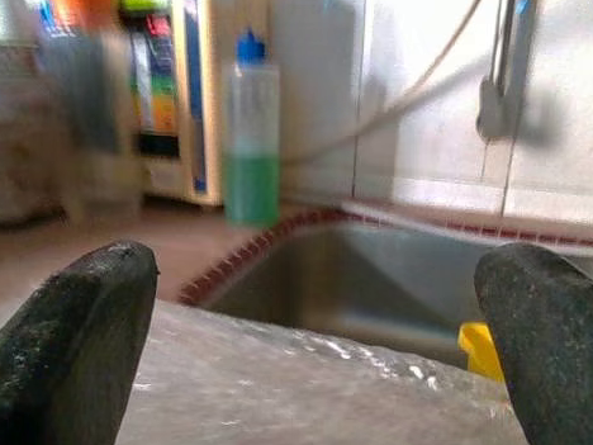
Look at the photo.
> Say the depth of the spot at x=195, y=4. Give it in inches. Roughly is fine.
About 20 inches
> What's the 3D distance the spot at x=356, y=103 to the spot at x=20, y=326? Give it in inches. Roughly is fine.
About 25 inches
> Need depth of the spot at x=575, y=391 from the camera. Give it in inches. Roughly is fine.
About 3 inches
